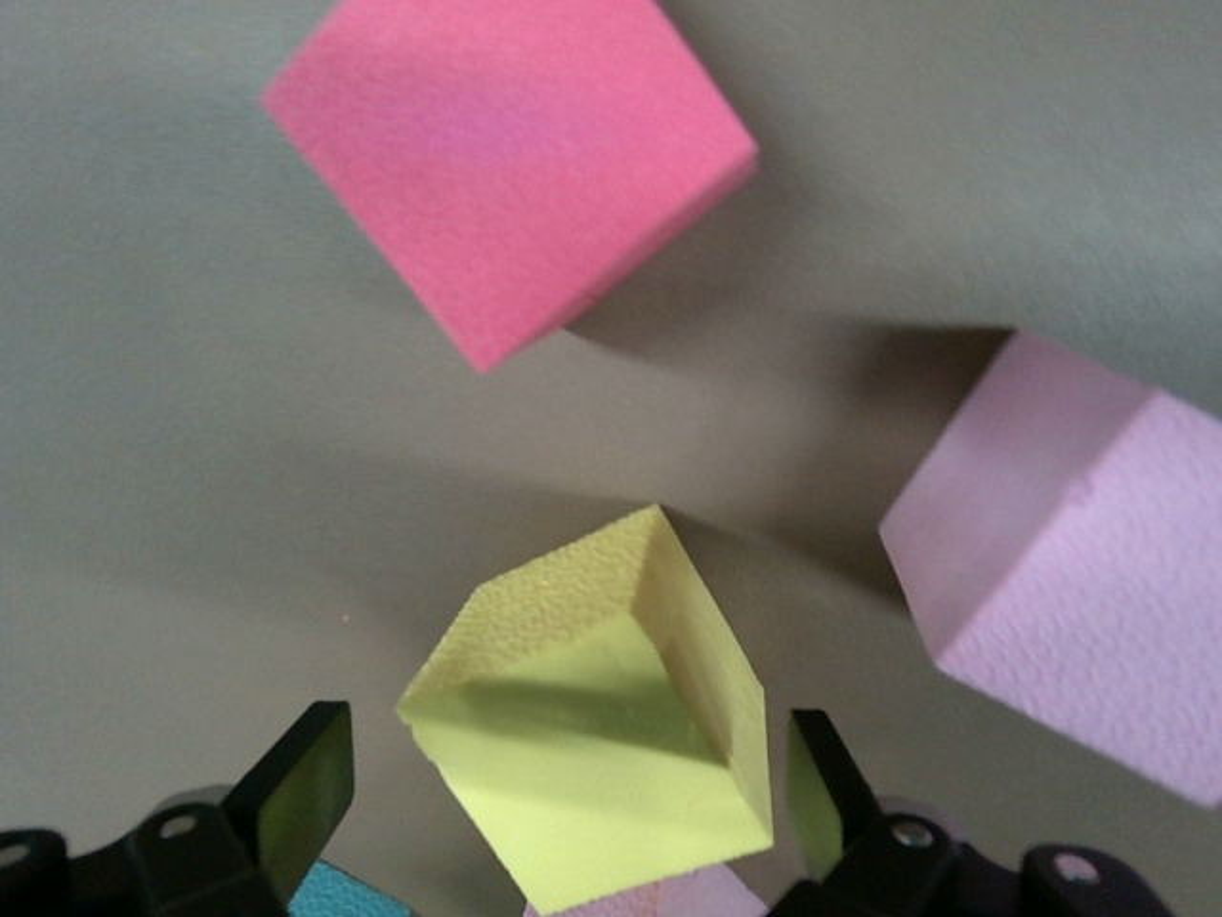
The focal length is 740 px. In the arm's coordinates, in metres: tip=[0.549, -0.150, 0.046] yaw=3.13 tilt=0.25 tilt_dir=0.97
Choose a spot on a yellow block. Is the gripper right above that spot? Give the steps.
Yellow block: at (602, 736)
Going straight down, the gripper lands at: (570, 746)
Offset right in the image: about 0.009 m
Offset up in the image: about 0.009 m
Image right, in the arm's axes = (cos(yaw), sin(yaw)) = (cos(3.13), sin(3.13)) = (-1.000, 0.012)
Image up, in the arm's axes = (-sin(yaw), cos(yaw)) = (-0.012, -1.000)
Move = offset right * image right + offset up * image up = 0.009 * (-1.000, 0.012) + 0.009 * (-0.012, -1.000) = (-0.009, -0.009) m
New position = tip + move = (0.549, -0.150) + (-0.009, -0.009) = (0.540, -0.159) m
Length of the move = sqrt((-0.009)^2 + (-0.009)^2) = 0.013 m
Lined up (within 0.02 m)? 0.013 < 0.02, so yes
